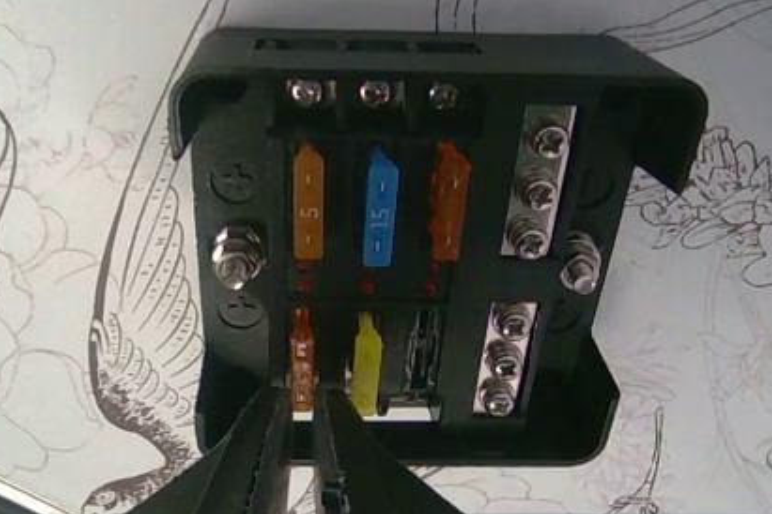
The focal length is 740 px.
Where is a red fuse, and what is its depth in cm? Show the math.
Pixel: (449, 179)
Edge pixels: (440, 259), (455, 147)
Apparent span = √((455 − 440)² + (259 − 147)²) = 113 px
Actual span ≈ 2.1 cm
Distance = focal length × actual span / apparent span = 740 × 2.1 / 113 = 13.8 cm
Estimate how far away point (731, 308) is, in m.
0.180
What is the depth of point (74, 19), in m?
0.142
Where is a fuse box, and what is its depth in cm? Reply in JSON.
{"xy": [408, 194], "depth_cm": 13.5}
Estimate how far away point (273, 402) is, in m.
0.131
